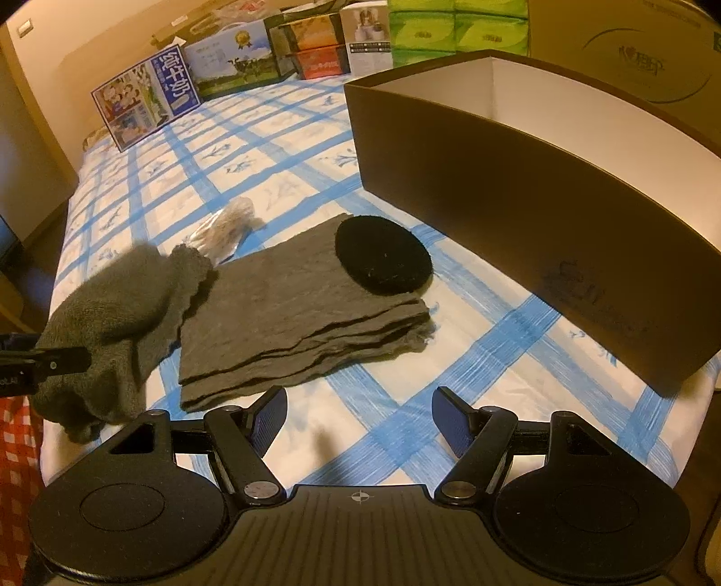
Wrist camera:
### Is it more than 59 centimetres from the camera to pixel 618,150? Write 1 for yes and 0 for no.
0

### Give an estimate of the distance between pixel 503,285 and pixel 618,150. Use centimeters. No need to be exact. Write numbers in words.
twenty-six centimetres

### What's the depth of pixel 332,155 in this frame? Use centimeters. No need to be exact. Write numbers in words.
forty centimetres

